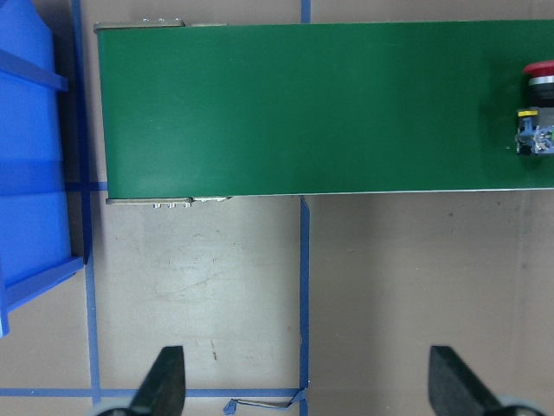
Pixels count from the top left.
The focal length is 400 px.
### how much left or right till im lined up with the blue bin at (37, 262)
24.2 cm to the left

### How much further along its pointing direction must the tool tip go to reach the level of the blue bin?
about 21.5 cm

